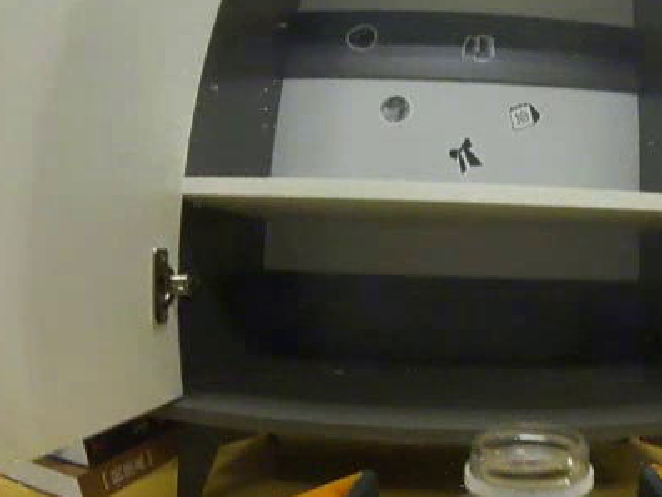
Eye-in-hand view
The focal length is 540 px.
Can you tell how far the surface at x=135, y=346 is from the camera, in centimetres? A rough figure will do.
35 centimetres
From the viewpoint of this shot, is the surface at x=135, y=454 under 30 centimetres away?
no
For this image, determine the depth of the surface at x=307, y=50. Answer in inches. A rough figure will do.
26 inches
